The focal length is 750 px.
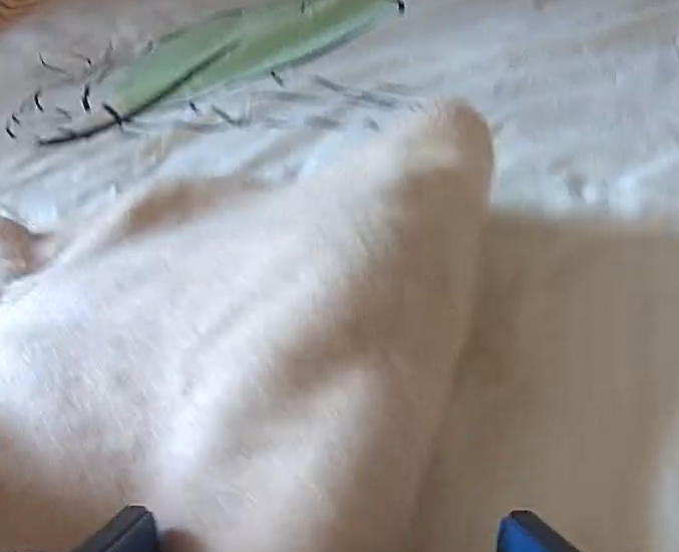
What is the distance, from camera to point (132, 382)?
16.7cm

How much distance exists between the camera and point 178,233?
0.755 feet

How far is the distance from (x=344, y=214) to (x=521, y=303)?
0.07m

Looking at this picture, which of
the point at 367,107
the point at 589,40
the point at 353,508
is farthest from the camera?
the point at 589,40

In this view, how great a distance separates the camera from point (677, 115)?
33.5 centimetres

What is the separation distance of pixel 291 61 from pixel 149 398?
0.34 metres

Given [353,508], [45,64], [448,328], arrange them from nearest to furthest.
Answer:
[353,508] → [448,328] → [45,64]

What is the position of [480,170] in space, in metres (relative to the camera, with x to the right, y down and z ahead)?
(0.044, -0.034, 0.231)

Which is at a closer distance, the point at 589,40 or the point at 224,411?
the point at 224,411

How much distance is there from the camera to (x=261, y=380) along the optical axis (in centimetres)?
15.6

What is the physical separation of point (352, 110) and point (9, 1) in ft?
2.29

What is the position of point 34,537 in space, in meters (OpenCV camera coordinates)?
(-0.059, 0.050, 0.130)

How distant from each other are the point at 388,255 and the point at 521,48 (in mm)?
289

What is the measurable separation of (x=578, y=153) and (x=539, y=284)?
105 millimetres

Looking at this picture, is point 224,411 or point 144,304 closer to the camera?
point 224,411

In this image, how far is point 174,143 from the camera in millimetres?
393

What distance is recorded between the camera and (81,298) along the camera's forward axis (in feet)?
0.66

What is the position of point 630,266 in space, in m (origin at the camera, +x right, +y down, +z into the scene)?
(0.097, -0.005, 0.237)

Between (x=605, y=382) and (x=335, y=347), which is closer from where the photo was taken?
(x=335, y=347)

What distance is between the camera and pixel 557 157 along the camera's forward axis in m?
0.31

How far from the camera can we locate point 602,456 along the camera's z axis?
0.17 m

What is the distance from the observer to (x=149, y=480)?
0.14 m
